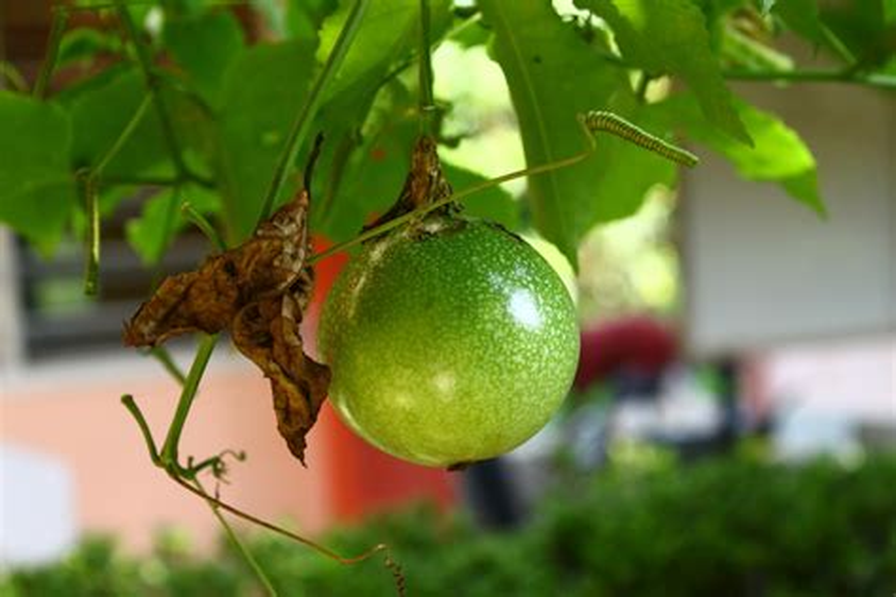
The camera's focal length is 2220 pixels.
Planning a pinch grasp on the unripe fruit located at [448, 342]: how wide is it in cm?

6.2

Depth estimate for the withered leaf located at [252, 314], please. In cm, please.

52.4

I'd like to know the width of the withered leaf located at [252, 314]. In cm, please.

5.3

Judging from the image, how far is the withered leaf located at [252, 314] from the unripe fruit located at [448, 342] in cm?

5.2

